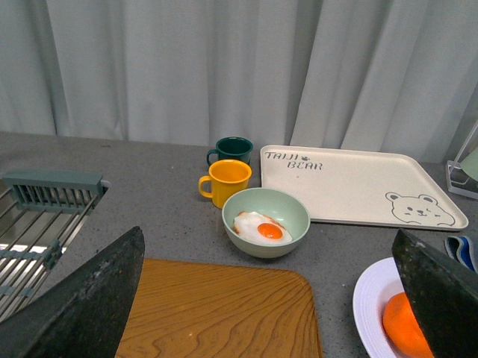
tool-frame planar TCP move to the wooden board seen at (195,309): Left by 0.06 m, down by 0.24 m.
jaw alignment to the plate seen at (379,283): Right by 0.17 m, down by 0.24 m.
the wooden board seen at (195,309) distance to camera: 0.36 m.
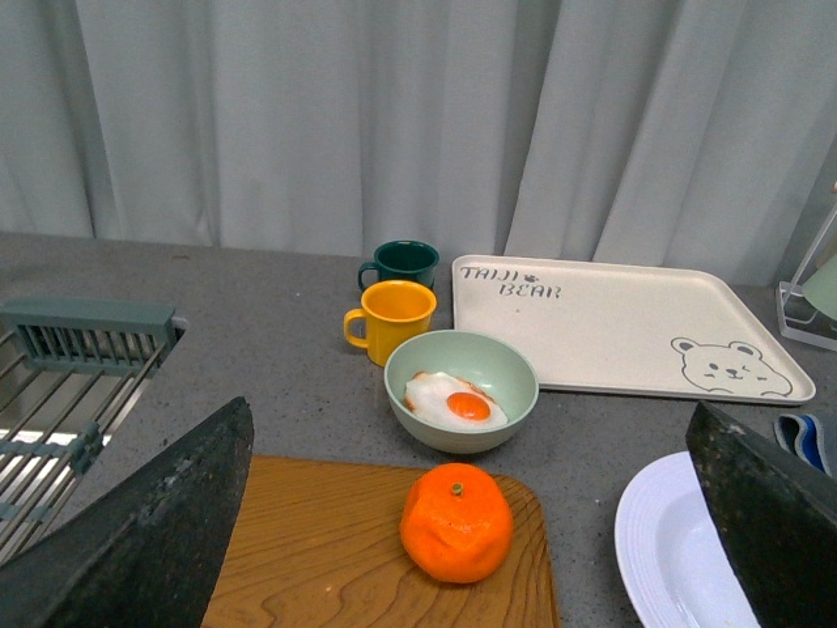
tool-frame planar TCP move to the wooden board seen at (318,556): Left by 0.08 m, down by 0.25 m.
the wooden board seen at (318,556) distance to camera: 0.35 m.
